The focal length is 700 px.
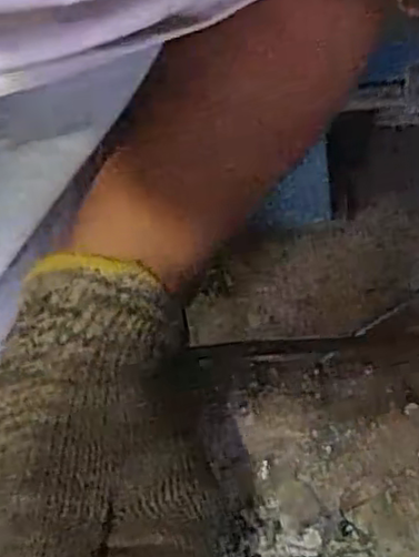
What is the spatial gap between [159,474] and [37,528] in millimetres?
43

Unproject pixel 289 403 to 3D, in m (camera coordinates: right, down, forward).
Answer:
(0.037, 0.058, 0.315)

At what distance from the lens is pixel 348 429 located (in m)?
0.310

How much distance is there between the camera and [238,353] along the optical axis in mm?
323

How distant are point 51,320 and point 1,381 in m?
0.027

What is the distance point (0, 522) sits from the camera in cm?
20.9

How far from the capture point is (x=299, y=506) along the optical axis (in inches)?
11.78

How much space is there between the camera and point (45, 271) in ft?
0.830

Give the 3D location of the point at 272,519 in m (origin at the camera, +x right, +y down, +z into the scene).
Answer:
(0.028, 0.107, 0.297)

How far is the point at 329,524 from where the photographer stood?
0.972 feet

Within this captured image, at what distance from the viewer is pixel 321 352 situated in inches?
12.80

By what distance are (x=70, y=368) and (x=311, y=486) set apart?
0.131 metres

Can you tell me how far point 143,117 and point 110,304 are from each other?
0.274ft

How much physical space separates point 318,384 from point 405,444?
4.8cm

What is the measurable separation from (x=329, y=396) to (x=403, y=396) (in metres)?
0.034

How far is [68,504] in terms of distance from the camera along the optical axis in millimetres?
211

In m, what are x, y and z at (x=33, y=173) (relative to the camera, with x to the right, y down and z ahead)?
(-0.064, -0.037, 0.276)

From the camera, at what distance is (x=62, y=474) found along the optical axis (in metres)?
0.213
